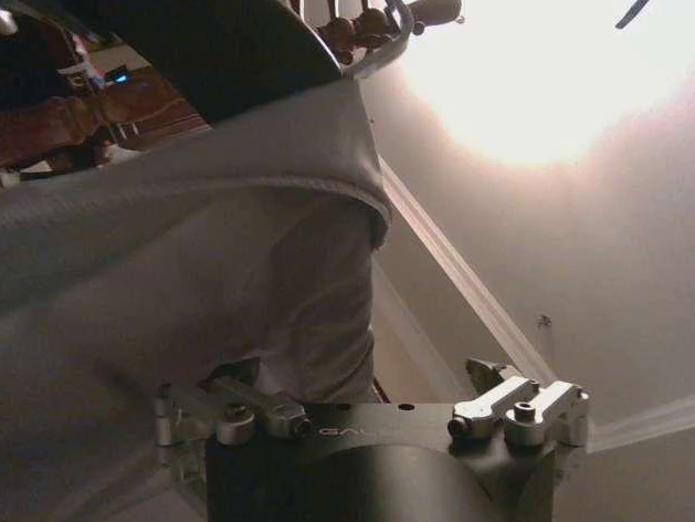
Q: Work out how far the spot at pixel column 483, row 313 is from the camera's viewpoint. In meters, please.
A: 2.55
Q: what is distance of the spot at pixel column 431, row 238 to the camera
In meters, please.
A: 2.77
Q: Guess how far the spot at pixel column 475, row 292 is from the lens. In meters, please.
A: 2.60
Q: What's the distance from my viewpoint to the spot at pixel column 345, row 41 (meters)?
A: 1.02
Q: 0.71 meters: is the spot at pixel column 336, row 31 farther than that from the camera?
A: Yes.
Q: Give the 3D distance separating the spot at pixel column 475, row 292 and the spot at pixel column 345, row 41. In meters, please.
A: 1.89
